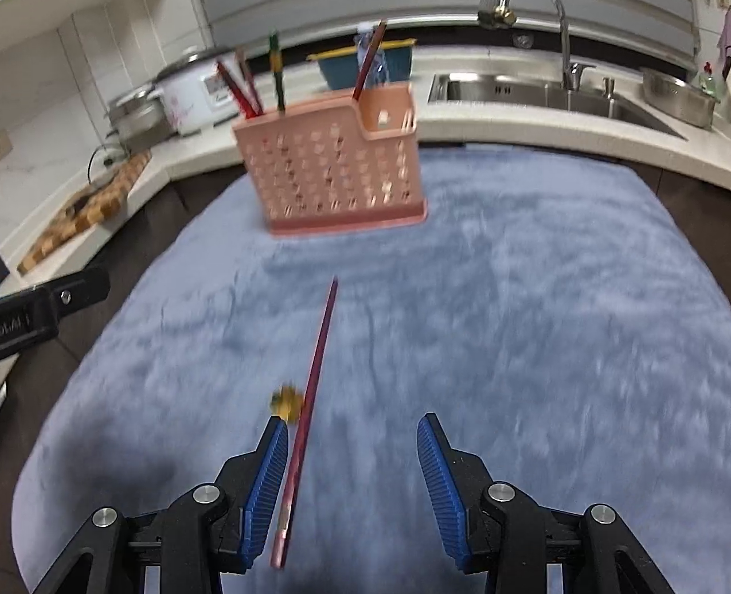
- Check the photo: how much farther is the blue basin located at 339,72 than point 630,483? Reply in plain English.
- Just about 582 millimeters.
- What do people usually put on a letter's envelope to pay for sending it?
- A postage stamp
- Assess if point 528,122 is at a larger distance from the camera than the sink located at 539,93. Reply YES or NO.
- NO
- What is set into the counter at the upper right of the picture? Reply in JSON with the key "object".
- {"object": "sink"}
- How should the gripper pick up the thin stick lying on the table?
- Close the fingers gently across its narrow width near the middle, then lift it straight up.
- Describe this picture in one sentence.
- A gripper with blue-padded fingers reaches over a table with a mottled blue-grey covering, where a thin reddish stick lies in front of a pink holder, with a kitchen counter behind.
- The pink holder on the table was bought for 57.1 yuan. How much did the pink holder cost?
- 57.1 yuan
